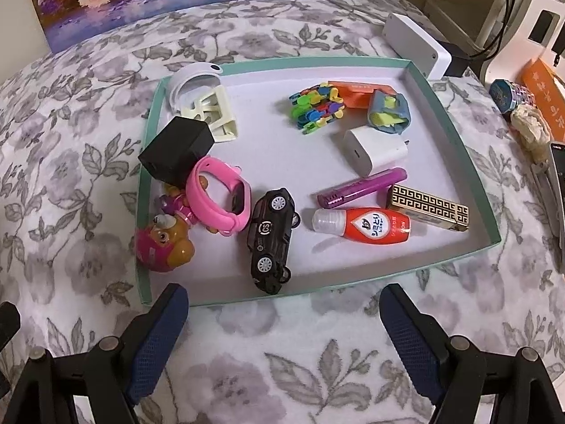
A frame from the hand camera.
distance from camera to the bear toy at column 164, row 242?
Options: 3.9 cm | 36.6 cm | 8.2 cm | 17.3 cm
17.3 cm
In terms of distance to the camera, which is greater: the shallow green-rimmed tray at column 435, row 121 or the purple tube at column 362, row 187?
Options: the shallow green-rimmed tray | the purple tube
the shallow green-rimmed tray
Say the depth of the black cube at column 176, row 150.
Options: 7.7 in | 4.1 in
7.7 in
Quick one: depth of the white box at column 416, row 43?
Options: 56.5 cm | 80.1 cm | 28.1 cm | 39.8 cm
28.1 cm
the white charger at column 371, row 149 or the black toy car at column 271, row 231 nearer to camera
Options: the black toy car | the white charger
the black toy car
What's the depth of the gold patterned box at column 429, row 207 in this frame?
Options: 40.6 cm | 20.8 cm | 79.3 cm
20.8 cm
